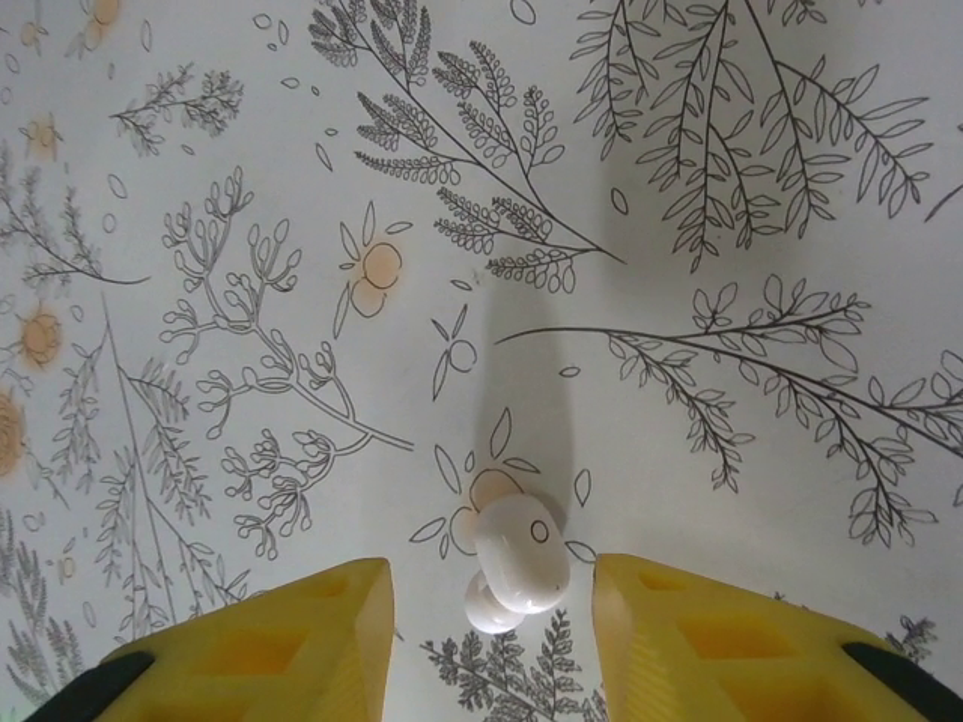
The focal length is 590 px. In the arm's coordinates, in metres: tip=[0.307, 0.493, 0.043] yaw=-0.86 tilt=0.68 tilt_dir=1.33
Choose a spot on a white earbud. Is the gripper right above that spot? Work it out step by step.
White earbud: pixel (521, 551)
Spot straight below the gripper: (541, 554)
Error right in the picture: about -0.004 m
Error up in the picture: about 0.000 m
Picture right, in the arm's axes = (cos(yaw), sin(yaw)) = (cos(-0.86), sin(-0.86)) = (0.652, -0.758)
Picture up, in the arm's axes = (-sin(yaw), cos(yaw)) = (0.758, 0.652)
Move = error right * picture right + error up * picture up = -0.004 * (0.652, -0.758) + 0.000 * (0.758, 0.652) = (-0.003, 0.003) m
New position = tip + move = (0.307, 0.493) + (-0.003, 0.003) = (0.304, 0.496) m
Distance to move = sqrt((-0.003)^2 + 0.003^2) = 0.004 m
Lined up (within 0.02 m)? 0.004 < 0.02, so yes
